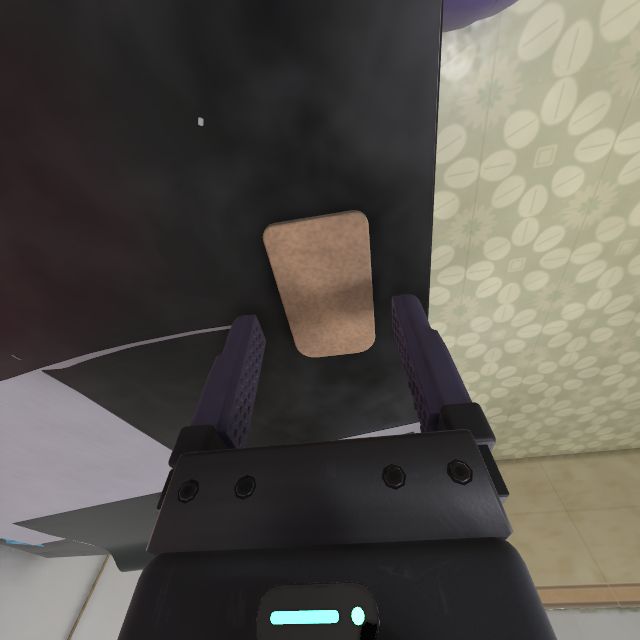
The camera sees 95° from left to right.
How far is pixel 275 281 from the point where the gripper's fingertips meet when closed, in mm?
31

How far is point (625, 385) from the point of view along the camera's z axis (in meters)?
1.404

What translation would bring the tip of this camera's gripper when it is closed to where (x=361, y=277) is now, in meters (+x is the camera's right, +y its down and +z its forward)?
(0.017, -0.019, 0.004)

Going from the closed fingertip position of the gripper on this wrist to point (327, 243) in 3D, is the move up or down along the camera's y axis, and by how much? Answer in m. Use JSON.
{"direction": "up", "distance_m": 0.032}

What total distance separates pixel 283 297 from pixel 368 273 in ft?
0.136

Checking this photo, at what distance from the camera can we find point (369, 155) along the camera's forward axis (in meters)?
0.106

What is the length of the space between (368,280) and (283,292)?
0.132 feet

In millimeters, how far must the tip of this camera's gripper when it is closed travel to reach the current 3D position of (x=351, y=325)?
27

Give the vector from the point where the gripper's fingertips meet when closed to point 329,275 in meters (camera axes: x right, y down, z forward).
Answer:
(0.002, -0.020, 0.003)

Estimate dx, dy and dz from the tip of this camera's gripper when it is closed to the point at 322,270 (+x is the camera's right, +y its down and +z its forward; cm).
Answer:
(-0.1, -2.2, 0.1)

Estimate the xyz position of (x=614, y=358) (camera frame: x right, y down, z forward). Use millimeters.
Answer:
(1284, 168, 1281)

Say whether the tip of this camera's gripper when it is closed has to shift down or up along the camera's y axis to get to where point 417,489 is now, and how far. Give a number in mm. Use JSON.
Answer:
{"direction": "down", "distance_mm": 33}

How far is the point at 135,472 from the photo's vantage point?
27.5 centimetres

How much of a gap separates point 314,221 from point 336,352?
76mm

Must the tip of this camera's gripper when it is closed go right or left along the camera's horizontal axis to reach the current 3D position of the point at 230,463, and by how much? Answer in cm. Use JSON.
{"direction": "left", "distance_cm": 2.3}

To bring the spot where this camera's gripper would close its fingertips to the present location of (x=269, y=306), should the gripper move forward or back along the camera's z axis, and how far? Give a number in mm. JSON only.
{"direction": "forward", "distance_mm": 19}

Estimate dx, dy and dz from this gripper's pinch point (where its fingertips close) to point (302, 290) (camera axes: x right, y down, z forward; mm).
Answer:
(-10, -14, 8)

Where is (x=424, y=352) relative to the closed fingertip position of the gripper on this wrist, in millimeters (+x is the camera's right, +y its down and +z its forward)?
(32, 11, -35)

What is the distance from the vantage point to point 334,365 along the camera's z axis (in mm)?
179

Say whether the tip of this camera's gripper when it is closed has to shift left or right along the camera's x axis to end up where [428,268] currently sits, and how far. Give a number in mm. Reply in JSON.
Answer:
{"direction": "right", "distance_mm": 48}
